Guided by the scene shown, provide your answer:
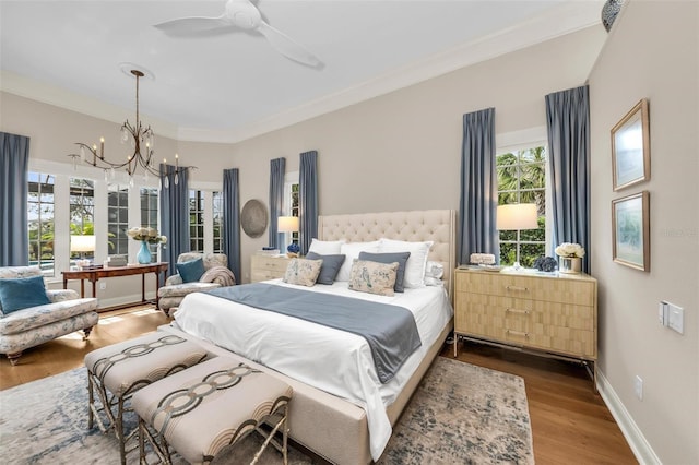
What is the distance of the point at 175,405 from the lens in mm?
1244

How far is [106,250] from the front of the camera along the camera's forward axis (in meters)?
4.72

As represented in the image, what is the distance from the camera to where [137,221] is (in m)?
5.05

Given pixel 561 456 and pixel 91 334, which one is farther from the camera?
pixel 91 334

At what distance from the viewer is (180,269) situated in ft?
14.5

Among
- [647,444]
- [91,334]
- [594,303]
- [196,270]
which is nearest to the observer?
[647,444]

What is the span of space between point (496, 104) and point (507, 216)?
1350 mm

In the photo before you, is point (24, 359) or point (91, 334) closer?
point (24, 359)

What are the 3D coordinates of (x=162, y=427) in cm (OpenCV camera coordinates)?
(-79, 82, 117)

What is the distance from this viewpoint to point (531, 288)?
2449 mm

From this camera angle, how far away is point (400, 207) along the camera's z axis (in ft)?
12.1

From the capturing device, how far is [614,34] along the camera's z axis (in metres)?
1.96

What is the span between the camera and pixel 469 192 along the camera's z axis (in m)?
3.13

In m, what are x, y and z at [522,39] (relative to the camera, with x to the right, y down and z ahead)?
(1.79, -1.99, 2.87)

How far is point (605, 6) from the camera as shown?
214 cm

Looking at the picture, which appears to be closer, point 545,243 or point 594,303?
point 594,303

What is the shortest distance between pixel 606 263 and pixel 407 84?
2891mm

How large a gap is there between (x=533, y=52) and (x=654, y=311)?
8.71ft

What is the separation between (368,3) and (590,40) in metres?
2.10

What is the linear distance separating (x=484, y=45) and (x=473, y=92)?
468mm

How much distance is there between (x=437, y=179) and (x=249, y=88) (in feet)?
9.76

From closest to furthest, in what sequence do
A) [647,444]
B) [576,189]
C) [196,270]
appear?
1. [647,444]
2. [576,189]
3. [196,270]

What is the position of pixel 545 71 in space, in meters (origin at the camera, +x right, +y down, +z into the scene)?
(1.97, -1.62, 2.79)
